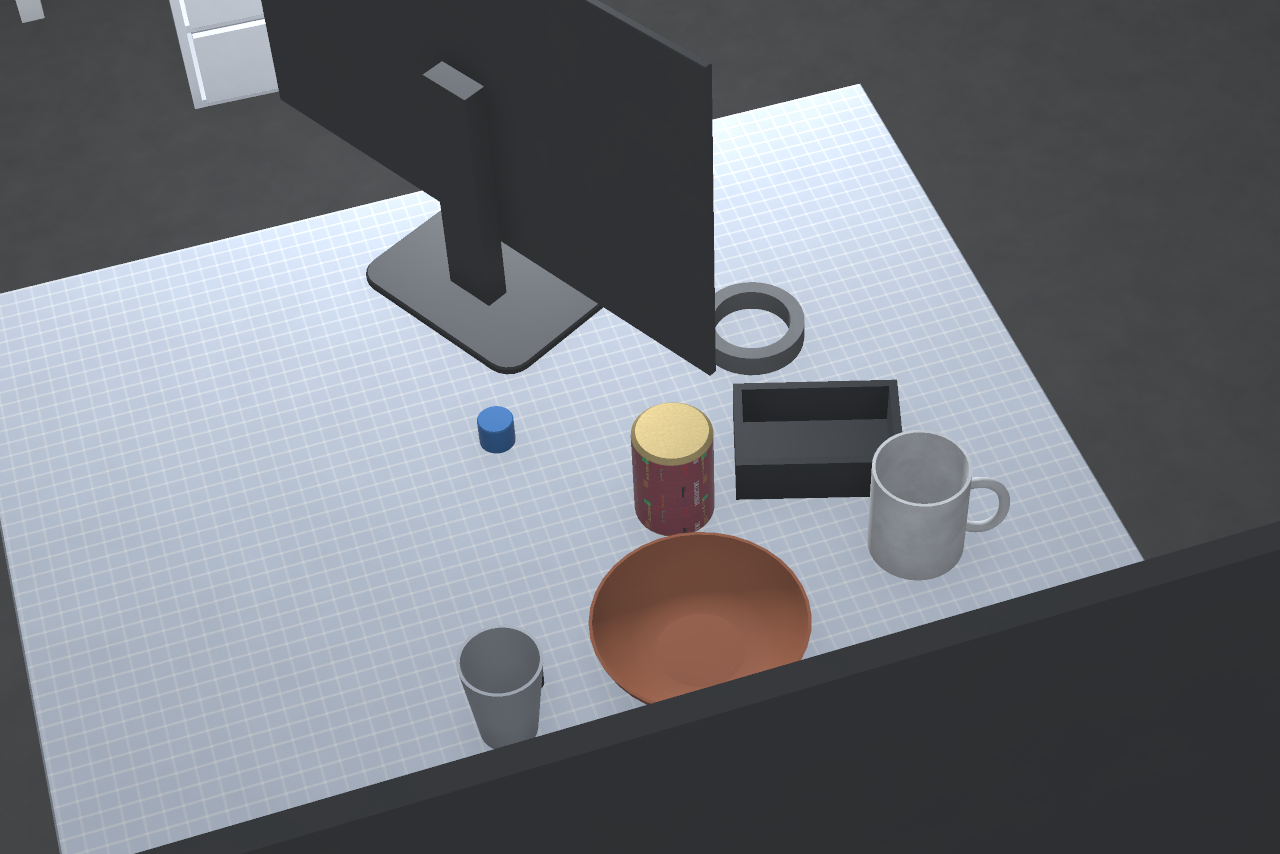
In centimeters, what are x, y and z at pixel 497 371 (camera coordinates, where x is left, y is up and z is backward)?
(13.9, 5.4, -227.2)

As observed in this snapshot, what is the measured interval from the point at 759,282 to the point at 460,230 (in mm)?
308

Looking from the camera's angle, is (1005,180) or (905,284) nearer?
(905,284)

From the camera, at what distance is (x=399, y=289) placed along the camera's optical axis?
7.682ft

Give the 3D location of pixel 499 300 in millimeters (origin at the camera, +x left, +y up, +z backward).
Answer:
(140, 126, -2327)

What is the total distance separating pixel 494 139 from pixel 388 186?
56.98 inches

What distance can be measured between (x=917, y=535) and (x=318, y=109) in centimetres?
78.9

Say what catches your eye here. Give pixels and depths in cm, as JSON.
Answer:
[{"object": "tray", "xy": [810, 437], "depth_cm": 220.4}]

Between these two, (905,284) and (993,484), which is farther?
(905,284)

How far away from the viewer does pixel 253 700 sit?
203.2 centimetres

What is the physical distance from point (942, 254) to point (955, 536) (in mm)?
404

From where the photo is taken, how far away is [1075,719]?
1.50 meters

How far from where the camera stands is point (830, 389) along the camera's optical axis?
2184 mm

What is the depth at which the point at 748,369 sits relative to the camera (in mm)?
2257

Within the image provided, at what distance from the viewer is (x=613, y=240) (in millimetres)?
2134

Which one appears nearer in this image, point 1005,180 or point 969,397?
point 969,397

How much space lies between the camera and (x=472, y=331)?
230.0 cm

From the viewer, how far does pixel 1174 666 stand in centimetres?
149.5
